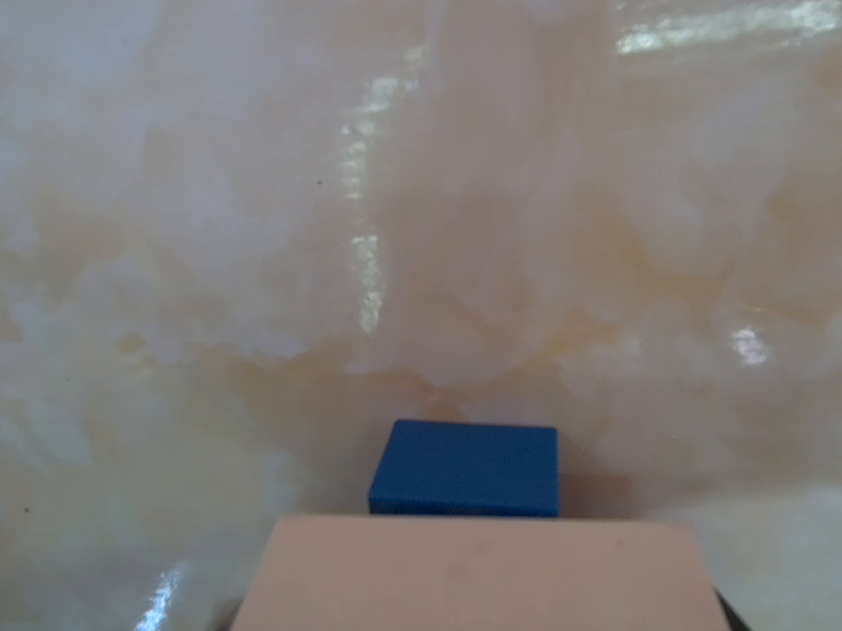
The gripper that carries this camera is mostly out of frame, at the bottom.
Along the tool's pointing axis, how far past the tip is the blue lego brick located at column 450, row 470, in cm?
Around 1.0 centimetres forward.
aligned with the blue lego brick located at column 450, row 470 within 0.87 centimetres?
no
